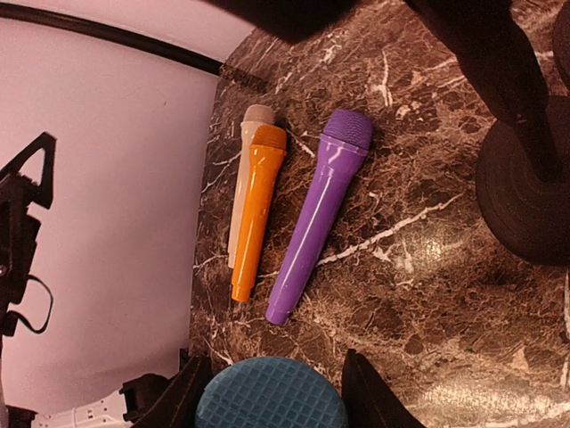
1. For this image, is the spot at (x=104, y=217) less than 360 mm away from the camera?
no
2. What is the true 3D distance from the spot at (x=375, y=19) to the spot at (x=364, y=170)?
187 mm
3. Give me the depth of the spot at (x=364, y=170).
283 mm
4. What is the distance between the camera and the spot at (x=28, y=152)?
204 mm
